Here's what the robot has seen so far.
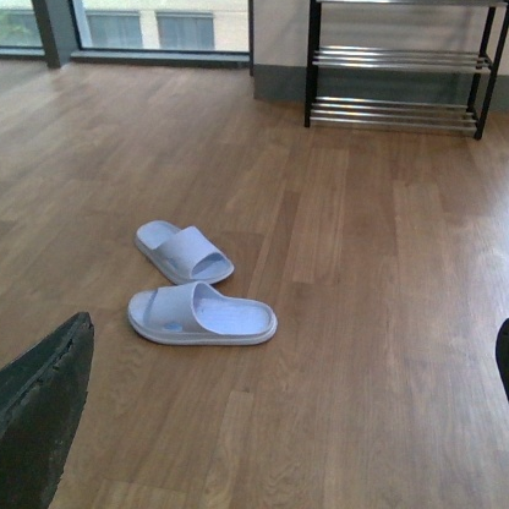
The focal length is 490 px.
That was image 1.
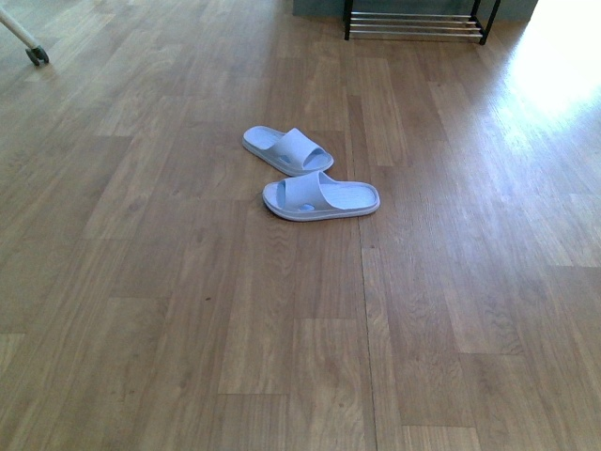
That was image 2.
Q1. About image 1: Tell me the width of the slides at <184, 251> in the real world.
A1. 4.2 inches.

